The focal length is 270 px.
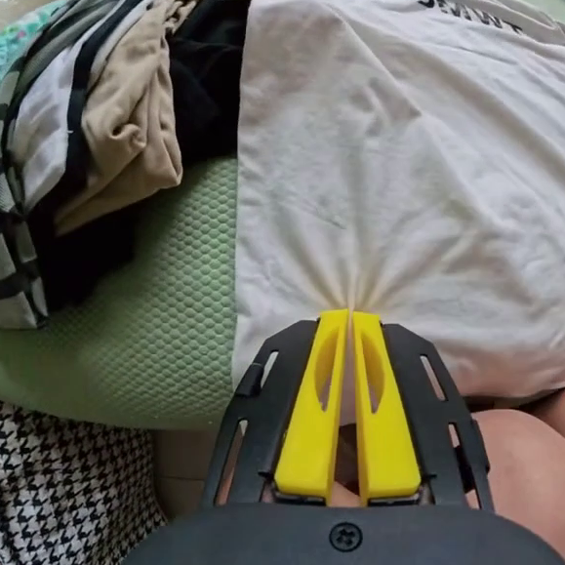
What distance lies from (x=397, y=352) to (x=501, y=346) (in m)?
0.114

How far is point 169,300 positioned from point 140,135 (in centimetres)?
10.5

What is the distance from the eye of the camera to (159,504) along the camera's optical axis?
542mm

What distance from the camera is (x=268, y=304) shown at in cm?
17.4

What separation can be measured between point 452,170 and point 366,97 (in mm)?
88

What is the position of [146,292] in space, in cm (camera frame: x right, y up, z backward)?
(-9.8, -0.4, -19.0)

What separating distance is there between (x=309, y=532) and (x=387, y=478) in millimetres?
25

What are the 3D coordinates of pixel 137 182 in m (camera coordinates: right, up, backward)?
(-0.089, 0.061, -0.154)

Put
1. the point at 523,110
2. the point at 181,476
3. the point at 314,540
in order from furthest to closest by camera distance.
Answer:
the point at 181,476, the point at 523,110, the point at 314,540

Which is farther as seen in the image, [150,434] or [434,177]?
[150,434]

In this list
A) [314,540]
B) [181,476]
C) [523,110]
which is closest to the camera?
[314,540]

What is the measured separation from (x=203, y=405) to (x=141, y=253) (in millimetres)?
120

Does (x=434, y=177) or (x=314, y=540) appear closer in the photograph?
(x=314, y=540)

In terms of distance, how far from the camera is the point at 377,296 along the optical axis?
16.2cm

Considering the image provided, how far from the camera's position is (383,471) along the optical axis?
54 millimetres

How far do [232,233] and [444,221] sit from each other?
0.464ft

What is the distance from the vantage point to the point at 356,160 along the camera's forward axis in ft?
0.591

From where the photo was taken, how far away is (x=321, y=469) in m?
0.058

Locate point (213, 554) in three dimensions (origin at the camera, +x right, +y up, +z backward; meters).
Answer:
(-0.019, -0.054, -0.038)

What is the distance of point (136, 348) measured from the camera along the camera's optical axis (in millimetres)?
187

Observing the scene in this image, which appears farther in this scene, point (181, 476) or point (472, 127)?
point (181, 476)

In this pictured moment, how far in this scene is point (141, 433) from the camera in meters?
0.527

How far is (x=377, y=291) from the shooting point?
16.2 centimetres
